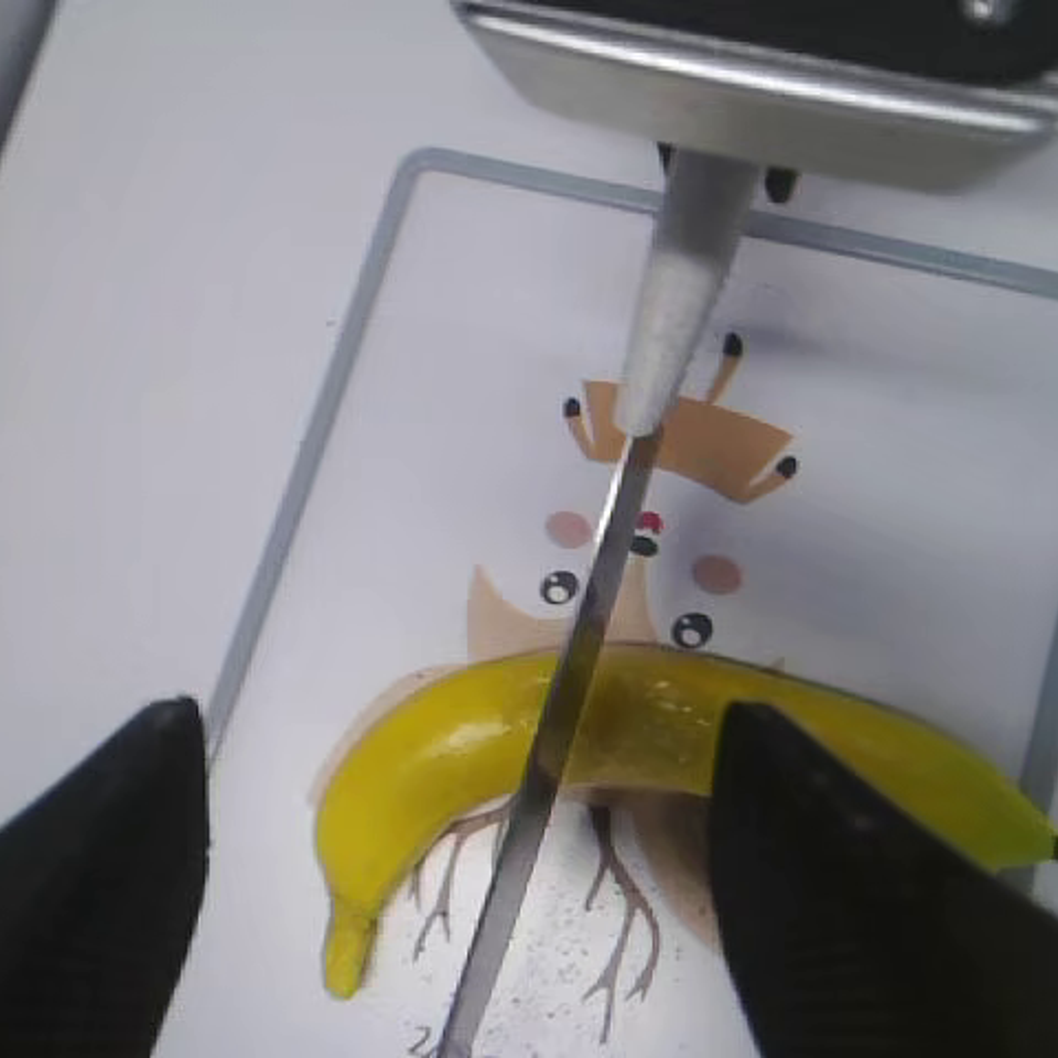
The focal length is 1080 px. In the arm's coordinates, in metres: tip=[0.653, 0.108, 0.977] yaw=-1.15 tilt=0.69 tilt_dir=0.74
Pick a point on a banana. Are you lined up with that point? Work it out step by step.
Banana: at (448, 750)
Going straight down, the gripper lands at: (617, 807)
Offset right in the image ≈ -0.039 m
Offset up in the image ≈ 0.013 m
Image right, in the arm's axes = (cos(yaw), sin(yaw)) = (cos(-1.15), sin(-1.15)) = (0.408, -0.913)
Image up, in the arm's axes = (-sin(yaw), cos(yaw)) = (0.913, 0.408)
Move = offset right × image right + offset up × image up = -0.039 × (0.408, -0.913) + 0.013 × (0.913, 0.408) = (-0.004, 0.041) m
New position = tip + move = (0.653, 0.108) + (-0.004, 0.041) = (0.649, 0.149) m
Length of the move = √((-0.004)² + 0.041²) = 0.041 m
Lined up (within 0.02 m)? 0.041 ≥ 0.02, so no
